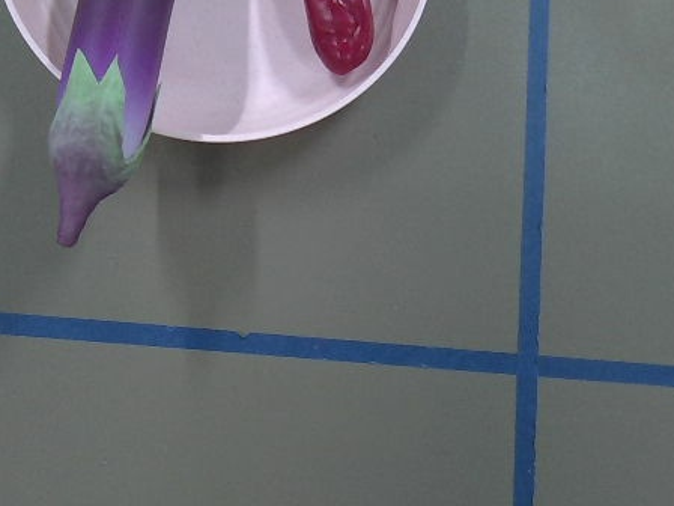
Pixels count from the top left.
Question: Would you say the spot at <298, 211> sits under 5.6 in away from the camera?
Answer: No.

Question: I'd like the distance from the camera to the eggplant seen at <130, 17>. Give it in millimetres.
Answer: ~275 mm.

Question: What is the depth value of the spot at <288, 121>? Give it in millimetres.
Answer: ~317 mm.

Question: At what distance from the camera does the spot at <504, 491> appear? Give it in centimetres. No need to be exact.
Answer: ~32 cm.

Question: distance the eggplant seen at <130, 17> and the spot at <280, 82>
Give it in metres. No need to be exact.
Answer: ~0.08 m.

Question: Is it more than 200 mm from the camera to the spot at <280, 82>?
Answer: Yes.

